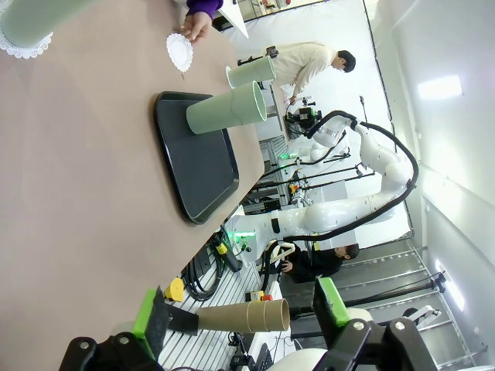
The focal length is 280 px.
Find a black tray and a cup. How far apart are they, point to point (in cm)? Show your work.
Black tray: pixel (202, 164), depth ≈ 61.9 cm
Cup: pixel (241, 106), depth ≈ 51.8 cm
Gap in the image plane ≈ 13.4 cm
Depth gap = 61.9 - 51.8 = 10.1 cm
Total distance = sqrt(gap in the image plane^2 + depth gap^2) = sqrt(13.4^2 + 10.1^2) = 16.8 cm
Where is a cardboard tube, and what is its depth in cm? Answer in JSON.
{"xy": [277, 318], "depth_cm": 63.5}
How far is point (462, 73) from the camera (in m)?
2.094
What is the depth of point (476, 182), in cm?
229.1
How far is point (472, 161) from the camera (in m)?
2.310
